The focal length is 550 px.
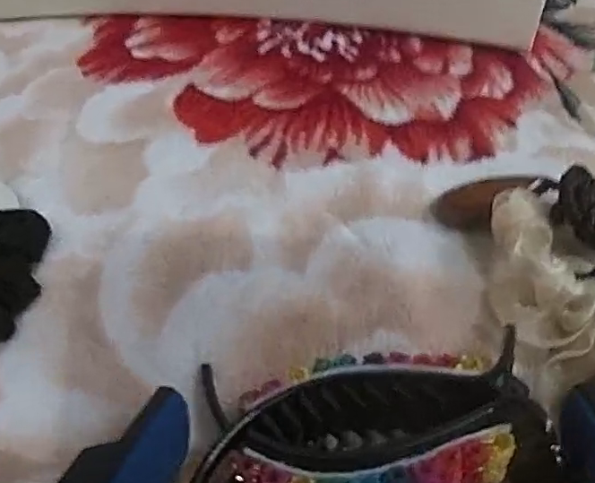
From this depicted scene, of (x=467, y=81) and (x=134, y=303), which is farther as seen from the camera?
(x=467, y=81)

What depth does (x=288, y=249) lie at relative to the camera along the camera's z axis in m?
0.168

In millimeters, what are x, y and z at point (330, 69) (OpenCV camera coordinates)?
(13, -76, 237)

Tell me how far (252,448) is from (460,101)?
0.564ft

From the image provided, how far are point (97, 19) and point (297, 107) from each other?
0.144 meters

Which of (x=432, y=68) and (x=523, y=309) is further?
(x=432, y=68)

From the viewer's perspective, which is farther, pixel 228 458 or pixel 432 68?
pixel 432 68

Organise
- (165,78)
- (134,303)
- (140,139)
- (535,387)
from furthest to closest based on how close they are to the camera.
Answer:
1. (165,78)
2. (140,139)
3. (134,303)
4. (535,387)

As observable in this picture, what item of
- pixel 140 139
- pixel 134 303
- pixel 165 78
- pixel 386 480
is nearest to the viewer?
pixel 386 480

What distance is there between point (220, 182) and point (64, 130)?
0.079 metres

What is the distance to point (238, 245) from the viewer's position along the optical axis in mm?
169

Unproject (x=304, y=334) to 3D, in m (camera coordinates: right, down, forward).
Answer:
(0.002, 0.025, 0.148)

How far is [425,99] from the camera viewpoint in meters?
0.222

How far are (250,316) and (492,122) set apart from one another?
132 millimetres

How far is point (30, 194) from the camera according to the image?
18.8 centimetres

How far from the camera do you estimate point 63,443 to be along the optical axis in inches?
4.91

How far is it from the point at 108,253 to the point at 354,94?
0.119 meters

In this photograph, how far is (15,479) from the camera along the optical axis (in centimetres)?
11.7

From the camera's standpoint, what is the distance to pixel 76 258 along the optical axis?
0.544 feet

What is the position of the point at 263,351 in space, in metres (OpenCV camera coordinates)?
(-0.009, 0.029, 0.145)

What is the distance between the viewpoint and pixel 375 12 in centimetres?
25.0

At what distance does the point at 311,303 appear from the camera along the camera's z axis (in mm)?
155

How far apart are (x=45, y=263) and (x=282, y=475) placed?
0.106 meters
